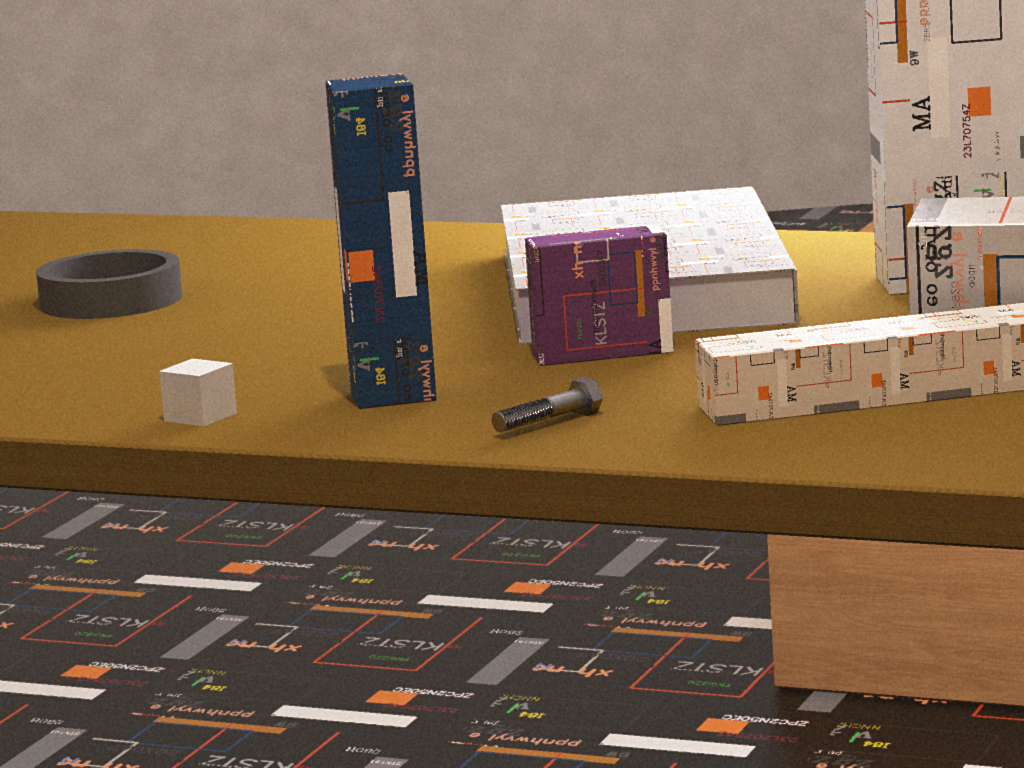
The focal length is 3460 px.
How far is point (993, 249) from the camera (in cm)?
193.0
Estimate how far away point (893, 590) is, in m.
3.331
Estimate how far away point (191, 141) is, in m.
5.474
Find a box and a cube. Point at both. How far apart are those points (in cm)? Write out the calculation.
Box: pixel (381, 240), depth: about 192.1 cm
Cube: pixel (198, 392), depth: about 192.6 cm
Offset across the image: about 13.3 cm
Depth offset = 192.6 - 192.1 = 0.5 cm
Straight-line distance = sqrt(offset across the image^2 + depth offset^2) = sqrt(13.3^2 + 0.5^2) = 13.3 cm
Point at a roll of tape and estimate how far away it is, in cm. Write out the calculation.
Position in the image: (109, 283)
Opposite edges: (38, 291), (180, 276)
Apparent size = sqrt((180 - 38)^2 + (291 - 276)^2) = 143 px
Real size: about 9.1 cm
Distance from the camera = focal length * real size / apparent size = 3460 * 9.1 / 143 = 220.2 cm
